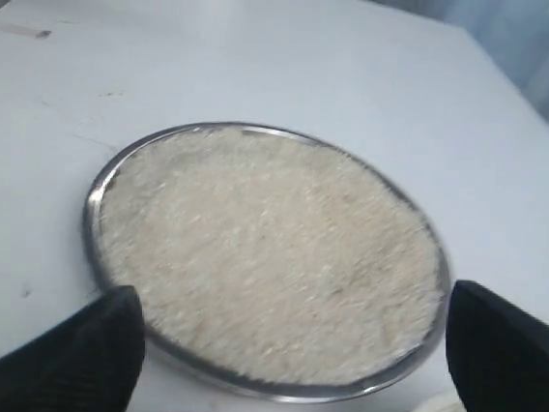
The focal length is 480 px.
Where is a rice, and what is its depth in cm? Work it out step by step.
Position in the image: (271, 255)
Edges: (101, 221), (440, 296)
Apparent span = √((440 − 101)² + (296 − 221)²) = 347 px
Actual span ≈ 20.7 cm
Distance from the camera = focal length × actual span / apparent span = 480 × 20.7 / 347 = 28.6 cm
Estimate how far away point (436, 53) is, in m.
0.812
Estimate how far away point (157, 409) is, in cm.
23.3
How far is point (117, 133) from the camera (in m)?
0.392
